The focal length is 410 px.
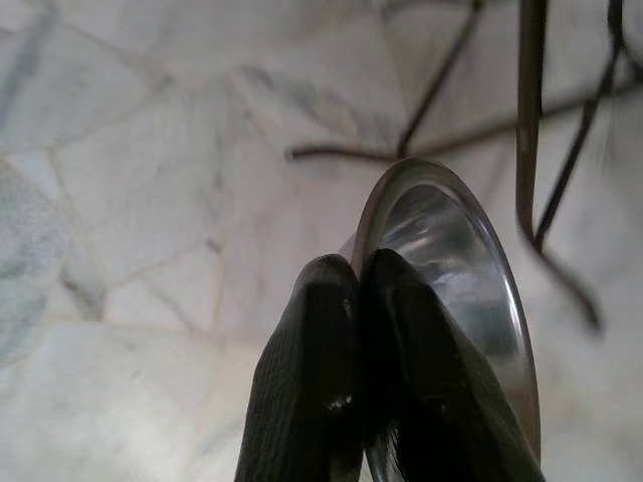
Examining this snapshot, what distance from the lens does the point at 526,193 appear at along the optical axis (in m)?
0.500

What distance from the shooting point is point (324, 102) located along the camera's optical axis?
842 millimetres

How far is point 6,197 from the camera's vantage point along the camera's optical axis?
2.614ft

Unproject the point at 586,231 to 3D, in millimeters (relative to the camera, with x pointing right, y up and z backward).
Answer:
(529, 21, -804)

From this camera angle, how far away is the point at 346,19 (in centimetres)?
89.3

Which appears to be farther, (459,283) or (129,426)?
(129,426)

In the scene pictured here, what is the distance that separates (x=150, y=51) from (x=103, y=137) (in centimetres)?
21.6

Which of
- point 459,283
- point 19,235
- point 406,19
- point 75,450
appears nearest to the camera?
point 459,283

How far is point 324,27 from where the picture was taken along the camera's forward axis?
88.7 cm

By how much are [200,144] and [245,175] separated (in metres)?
0.120

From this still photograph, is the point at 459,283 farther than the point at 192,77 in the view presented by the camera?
No

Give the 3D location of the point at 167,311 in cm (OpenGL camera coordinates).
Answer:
(-27.6, -12.4, -71.6)

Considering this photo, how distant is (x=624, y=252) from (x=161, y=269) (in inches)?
35.34

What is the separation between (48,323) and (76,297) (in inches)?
2.44

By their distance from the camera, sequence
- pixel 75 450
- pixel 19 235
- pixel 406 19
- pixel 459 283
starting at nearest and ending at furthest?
pixel 459 283 < pixel 75 450 < pixel 19 235 < pixel 406 19

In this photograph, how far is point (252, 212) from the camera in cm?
78.1

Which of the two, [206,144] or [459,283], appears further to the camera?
[206,144]

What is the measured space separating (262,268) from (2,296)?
1.542ft

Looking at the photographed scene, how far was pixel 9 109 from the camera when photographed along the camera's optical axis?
0.844 metres

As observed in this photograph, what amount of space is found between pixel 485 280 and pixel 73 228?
2.658 ft

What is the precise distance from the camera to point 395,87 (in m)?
0.849

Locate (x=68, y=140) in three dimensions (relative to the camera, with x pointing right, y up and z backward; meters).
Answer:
(-0.525, 0.211, -0.831)

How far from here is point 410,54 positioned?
0.871 m
